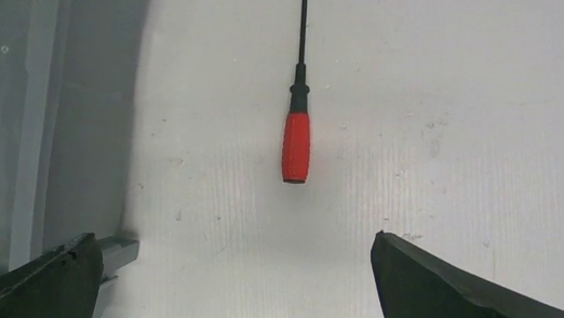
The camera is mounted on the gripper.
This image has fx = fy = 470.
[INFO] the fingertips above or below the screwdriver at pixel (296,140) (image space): Below.
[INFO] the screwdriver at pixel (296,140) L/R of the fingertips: Right.
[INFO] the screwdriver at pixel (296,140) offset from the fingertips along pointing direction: 0.19m.
